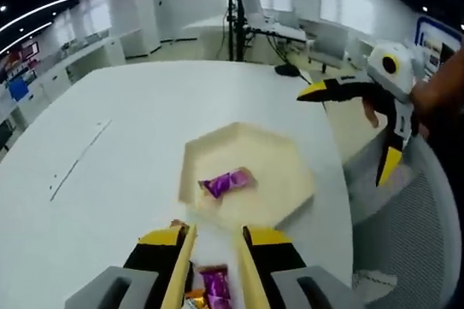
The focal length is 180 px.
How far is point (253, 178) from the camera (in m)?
0.286
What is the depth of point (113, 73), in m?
0.753
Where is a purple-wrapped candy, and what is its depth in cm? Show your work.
Pixel: (241, 177)
Endpoints: (205, 191), (251, 175)
Apparent size = sqrt((251 - 205)**2 + (191 - 175)**2) = 49 px
Physical size ~ 7.6 cm
Distance from the camera = focal length * physical size / apparent size = 180 * 7.6 / 49 = 27.9 cm
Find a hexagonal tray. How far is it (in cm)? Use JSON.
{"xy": [238, 144], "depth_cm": 34.2}
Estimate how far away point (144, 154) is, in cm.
34.8
